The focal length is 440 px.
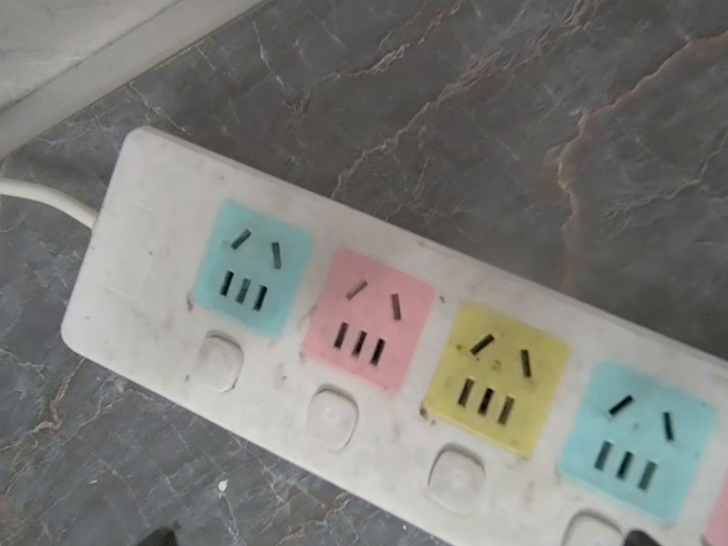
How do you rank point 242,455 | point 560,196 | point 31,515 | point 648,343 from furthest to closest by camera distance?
point 31,515
point 242,455
point 560,196
point 648,343

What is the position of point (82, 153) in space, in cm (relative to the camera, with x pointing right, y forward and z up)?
(-11.8, 20.3, 4.7)

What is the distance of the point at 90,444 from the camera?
0.193 metres

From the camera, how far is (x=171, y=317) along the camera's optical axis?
158 millimetres

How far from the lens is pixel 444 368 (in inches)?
5.29

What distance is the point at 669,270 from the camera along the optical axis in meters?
0.143

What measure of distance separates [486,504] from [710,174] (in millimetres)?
127

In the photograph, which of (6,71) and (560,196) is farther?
(6,71)

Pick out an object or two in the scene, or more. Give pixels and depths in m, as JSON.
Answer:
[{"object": "power strip", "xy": [399, 407], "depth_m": 0.137}]

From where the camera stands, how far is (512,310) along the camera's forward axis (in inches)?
5.11

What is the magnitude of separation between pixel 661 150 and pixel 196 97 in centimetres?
17.9

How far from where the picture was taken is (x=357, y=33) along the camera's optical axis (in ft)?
0.581

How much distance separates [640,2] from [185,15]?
178mm

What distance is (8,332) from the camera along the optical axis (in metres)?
0.207

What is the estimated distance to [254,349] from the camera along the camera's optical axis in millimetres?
151

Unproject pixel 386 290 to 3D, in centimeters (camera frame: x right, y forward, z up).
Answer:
(0.7, 14.0, -0.5)

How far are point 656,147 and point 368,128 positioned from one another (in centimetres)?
10.4

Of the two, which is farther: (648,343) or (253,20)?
(253,20)
